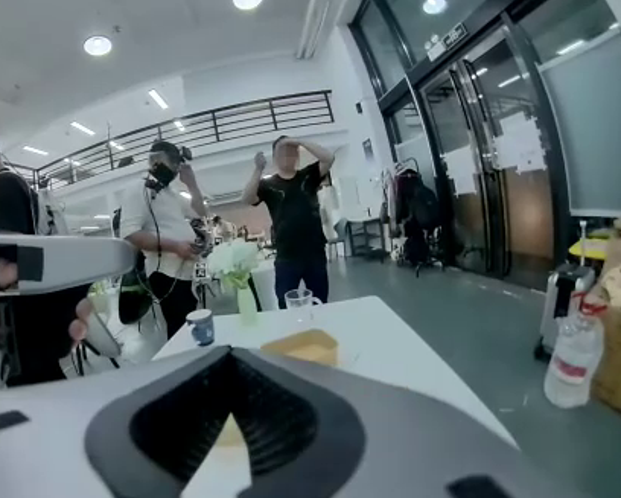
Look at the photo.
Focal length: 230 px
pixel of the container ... (302, 347)
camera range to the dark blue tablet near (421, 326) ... Not found.
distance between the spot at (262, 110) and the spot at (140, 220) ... 4.20 m.
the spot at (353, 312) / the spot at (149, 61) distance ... 5.48 m.
